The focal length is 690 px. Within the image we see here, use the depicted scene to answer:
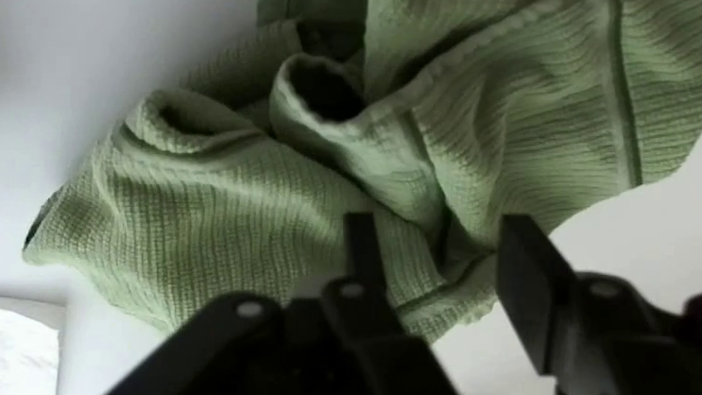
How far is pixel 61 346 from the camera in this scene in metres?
0.395

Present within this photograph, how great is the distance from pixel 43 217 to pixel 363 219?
16.2cm

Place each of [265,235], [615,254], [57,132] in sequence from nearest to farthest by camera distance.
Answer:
[265,235] < [57,132] < [615,254]

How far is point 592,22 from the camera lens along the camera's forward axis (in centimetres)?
22.5

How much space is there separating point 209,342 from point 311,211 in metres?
0.129

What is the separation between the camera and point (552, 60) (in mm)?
229

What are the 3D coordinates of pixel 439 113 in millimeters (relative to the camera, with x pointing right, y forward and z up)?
(27, 217, 26)

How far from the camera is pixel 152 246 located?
0.241m

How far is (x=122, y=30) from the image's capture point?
26.4cm

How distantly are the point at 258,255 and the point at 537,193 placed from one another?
0.348ft

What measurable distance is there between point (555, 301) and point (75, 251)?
189 millimetres

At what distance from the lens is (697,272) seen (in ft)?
1.291

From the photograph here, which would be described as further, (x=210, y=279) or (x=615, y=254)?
(x=615, y=254)

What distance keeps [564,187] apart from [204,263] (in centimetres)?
13.5

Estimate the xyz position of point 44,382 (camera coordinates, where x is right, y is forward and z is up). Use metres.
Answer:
(-0.186, 0.415, -0.112)

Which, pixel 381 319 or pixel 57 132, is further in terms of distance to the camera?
pixel 57 132

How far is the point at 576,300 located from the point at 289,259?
0.132m

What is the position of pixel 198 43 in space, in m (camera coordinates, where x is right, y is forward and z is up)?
(-0.060, 0.271, 0.061)

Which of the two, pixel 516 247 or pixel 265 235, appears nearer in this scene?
pixel 516 247

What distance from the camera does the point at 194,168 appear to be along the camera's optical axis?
9.02 inches

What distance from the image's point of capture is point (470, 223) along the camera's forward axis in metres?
0.247

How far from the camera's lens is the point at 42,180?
1.021 feet

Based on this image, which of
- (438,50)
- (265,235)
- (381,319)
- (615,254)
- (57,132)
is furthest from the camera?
(615,254)
